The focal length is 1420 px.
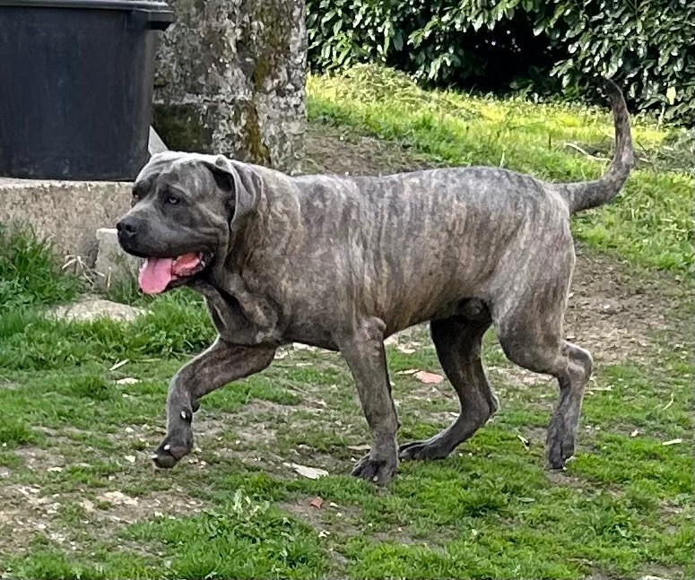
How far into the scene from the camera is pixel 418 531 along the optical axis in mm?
5094

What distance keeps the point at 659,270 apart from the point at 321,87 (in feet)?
19.5

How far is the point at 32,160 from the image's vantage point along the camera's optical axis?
27.3 feet

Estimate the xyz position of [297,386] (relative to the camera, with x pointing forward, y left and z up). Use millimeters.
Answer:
(7020, 248, -479)

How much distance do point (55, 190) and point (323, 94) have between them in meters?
6.35

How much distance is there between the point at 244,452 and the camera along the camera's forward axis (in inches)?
232

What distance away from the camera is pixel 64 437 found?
580 centimetres

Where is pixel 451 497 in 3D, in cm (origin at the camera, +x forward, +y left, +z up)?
(544, -40, -80)

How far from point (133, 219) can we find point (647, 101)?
10.9 meters

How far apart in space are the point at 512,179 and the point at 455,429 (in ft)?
3.60

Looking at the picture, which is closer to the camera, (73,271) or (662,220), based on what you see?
(73,271)

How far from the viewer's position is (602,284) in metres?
9.46

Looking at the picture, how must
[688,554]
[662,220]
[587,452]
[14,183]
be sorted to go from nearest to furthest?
[688,554]
[587,452]
[14,183]
[662,220]

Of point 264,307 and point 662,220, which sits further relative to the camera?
point 662,220

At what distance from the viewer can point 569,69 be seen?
15742 millimetres

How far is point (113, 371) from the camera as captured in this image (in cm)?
696

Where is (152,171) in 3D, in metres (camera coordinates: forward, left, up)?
(5.16, 0.71, 0.43)

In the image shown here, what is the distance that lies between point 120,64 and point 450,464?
11.7ft

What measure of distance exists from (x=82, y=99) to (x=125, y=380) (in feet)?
7.06

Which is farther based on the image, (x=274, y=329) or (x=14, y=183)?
(x=14, y=183)

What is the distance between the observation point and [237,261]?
5336mm

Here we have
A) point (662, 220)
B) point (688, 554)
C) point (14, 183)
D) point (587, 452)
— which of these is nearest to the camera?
point (688, 554)

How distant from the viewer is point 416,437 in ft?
21.0
